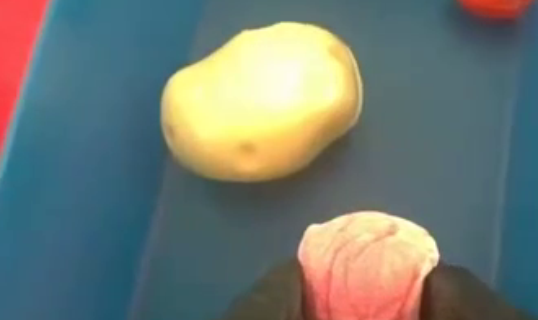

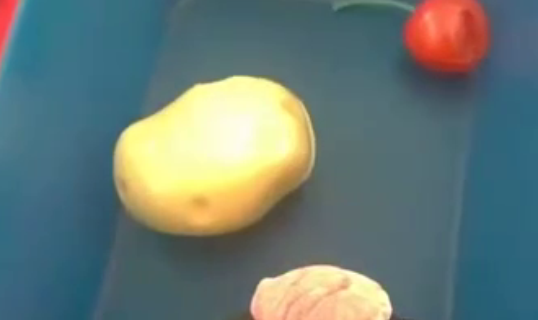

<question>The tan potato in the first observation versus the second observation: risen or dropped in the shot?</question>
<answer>risen</answer>
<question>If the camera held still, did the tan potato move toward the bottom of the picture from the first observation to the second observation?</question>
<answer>yes</answer>
